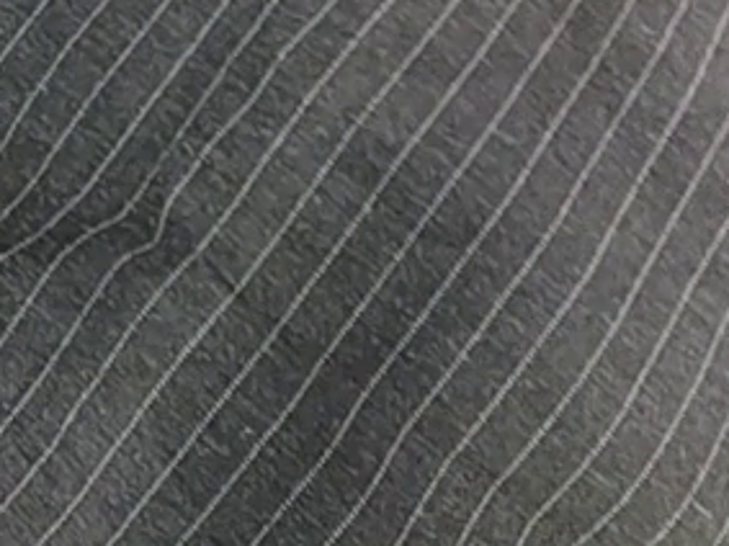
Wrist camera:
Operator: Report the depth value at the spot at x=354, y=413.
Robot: Its depth is about 18.8 centimeters.
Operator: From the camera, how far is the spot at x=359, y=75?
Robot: Maybe 20.0 centimeters.
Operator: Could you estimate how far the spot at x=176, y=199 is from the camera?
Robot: Looks like 19.4 centimeters.
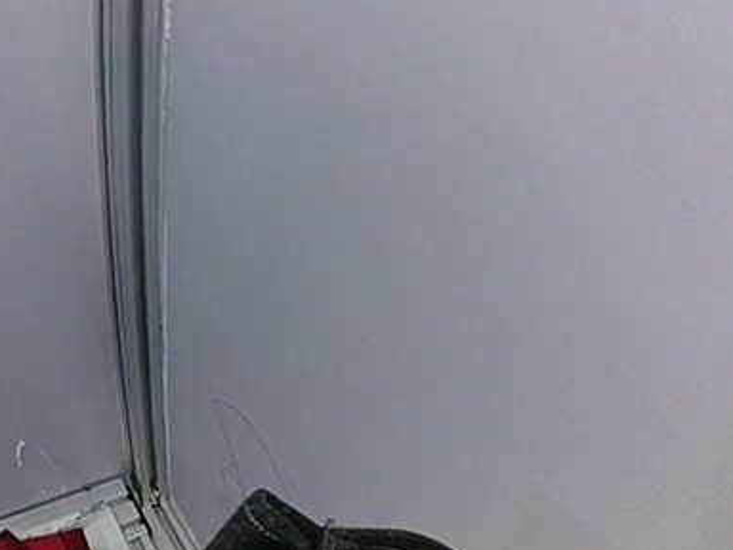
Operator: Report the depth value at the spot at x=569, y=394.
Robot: Its depth is about 17.8 centimeters.
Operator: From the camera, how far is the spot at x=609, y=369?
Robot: Maybe 16.5 centimeters.
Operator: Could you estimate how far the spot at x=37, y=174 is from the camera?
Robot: Looks like 36.2 centimeters.
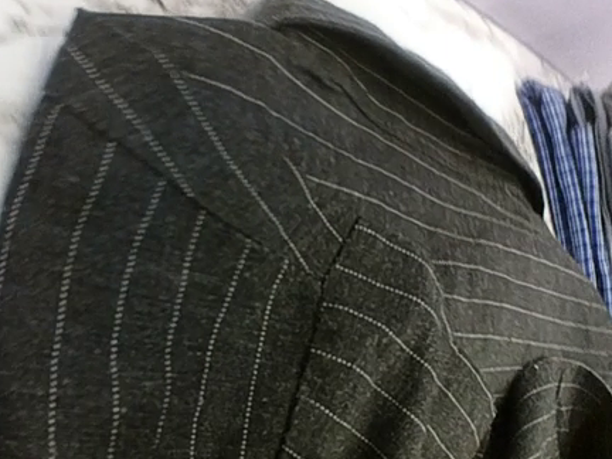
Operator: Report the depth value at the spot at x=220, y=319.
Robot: Its depth is about 9.8 centimeters.
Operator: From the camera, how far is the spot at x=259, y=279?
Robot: Maybe 10.4 centimeters.
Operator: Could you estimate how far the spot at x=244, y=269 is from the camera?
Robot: Looks like 10.2 centimeters.
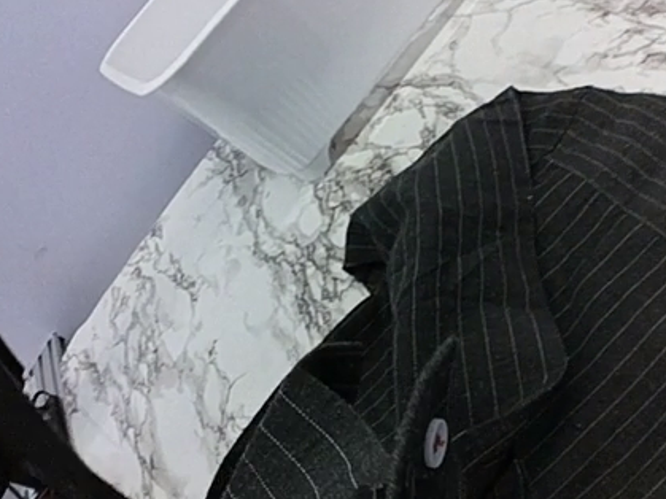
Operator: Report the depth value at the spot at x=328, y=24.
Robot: Its depth is about 39.6 centimeters.
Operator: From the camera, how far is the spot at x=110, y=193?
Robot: Maybe 66.6 centimeters.
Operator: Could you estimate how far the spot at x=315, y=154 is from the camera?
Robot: Looks like 45.1 centimeters.
